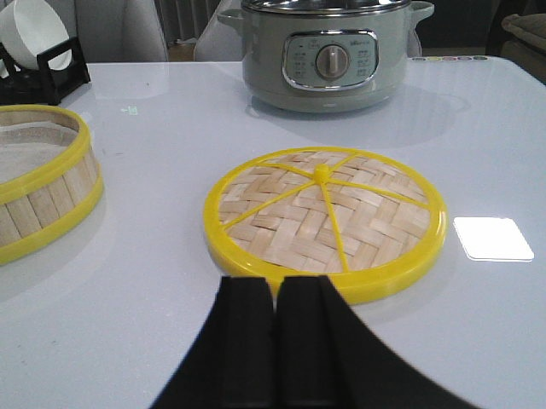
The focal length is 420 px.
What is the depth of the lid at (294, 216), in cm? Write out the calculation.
Actual size ≈ 21.1 cm
Endpoints: (204, 201), (442, 241)
Size in pixels = √((442 − 204)² + (241 − 201)²) = 241 px
Distance = focal length × actual size / size in pixels = 420 × 21.1 / 241 = 36.8 cm
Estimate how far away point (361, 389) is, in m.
0.067
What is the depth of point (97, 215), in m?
0.421
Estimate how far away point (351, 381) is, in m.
0.069
